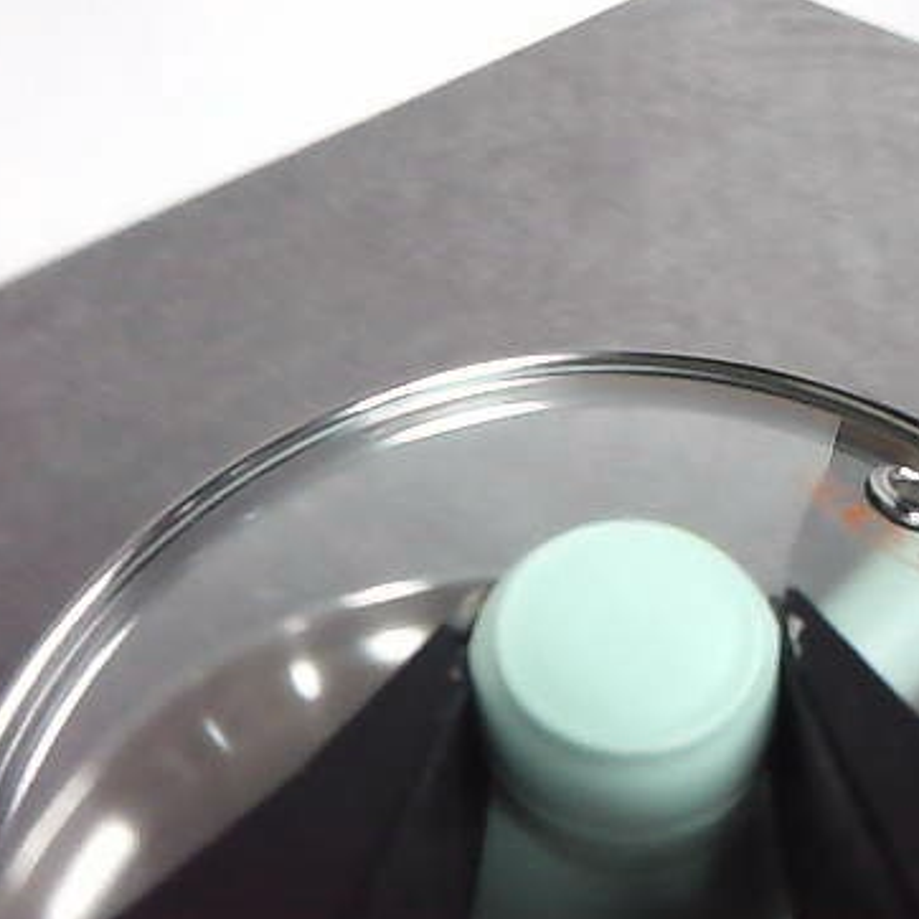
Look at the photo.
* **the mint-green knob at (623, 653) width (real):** 0.03 metres
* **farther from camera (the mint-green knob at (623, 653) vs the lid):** the lid
